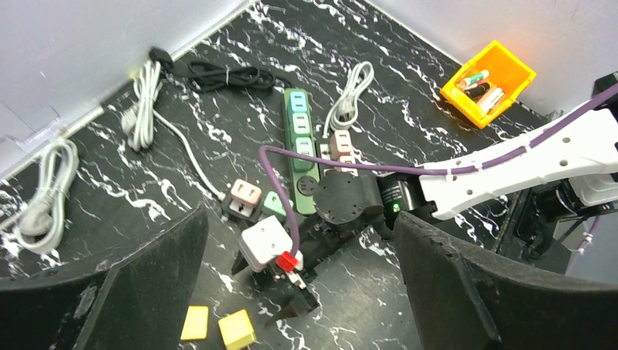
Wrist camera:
- Determine how far the end effector tips are from the green power strip. I need it in cm.
- 38.8 cm
